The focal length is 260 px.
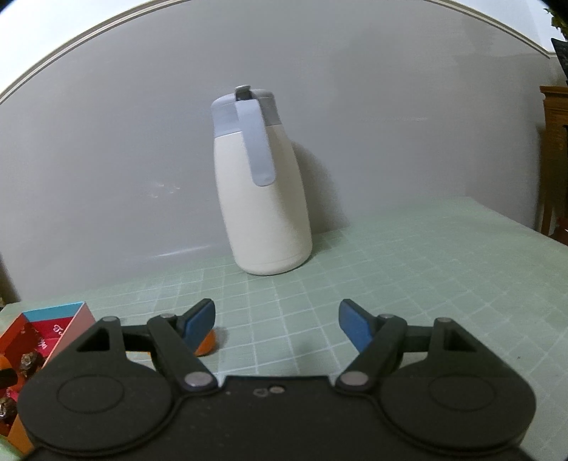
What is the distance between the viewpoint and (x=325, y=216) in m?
0.506

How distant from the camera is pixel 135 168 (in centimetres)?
43.6

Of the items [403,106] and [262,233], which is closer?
[262,233]

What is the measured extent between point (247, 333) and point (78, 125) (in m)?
0.510

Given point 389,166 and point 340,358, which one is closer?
point 340,358

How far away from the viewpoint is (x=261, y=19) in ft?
1.185

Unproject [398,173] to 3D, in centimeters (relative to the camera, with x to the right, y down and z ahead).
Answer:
(25.1, -14.0, 49.4)

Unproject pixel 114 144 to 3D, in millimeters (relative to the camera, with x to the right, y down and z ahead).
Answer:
(-311, -186, 413)

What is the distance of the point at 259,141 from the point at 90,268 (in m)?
0.485

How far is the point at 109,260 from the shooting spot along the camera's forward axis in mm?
489

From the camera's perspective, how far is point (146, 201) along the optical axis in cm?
46.0

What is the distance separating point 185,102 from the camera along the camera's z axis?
0.407 metres

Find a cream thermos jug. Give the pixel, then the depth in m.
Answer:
(262,198), 0.342 m

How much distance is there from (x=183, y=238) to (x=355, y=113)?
0.411m

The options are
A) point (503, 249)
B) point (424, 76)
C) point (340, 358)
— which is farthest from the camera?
point (424, 76)

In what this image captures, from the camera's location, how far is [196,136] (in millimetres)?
432

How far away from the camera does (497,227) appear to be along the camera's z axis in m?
0.367

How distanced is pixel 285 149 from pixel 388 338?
1.024 ft
